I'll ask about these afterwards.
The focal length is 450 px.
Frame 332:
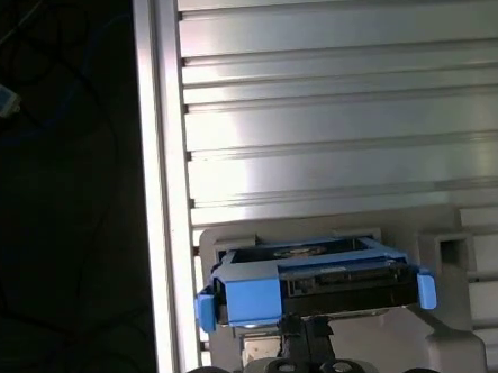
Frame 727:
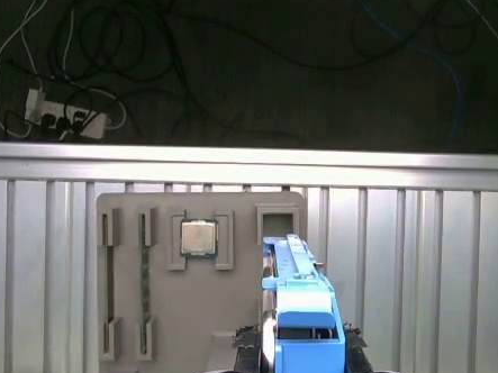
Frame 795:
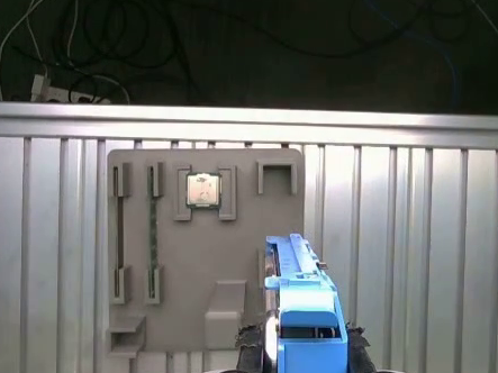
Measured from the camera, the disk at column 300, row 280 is 161 mm away.
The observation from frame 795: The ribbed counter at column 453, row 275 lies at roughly 480 mm from the camera.
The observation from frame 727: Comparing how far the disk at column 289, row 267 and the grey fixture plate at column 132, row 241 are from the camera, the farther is the grey fixture plate.
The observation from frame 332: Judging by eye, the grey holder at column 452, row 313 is 360 mm from the camera.
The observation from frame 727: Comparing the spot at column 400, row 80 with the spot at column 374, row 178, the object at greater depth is the spot at column 400, row 80.
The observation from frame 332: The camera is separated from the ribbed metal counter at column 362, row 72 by 367 mm.
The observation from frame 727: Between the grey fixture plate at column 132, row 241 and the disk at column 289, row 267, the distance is 290 mm.
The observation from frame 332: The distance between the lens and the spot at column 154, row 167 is 372 mm.
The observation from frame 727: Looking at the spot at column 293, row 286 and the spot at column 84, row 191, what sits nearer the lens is the spot at column 293, row 286.
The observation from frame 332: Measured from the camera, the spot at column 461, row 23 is 364 mm away.
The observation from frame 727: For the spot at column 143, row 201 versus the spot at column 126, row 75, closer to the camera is the spot at column 143, row 201.
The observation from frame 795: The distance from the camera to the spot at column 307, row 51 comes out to 1270 mm.
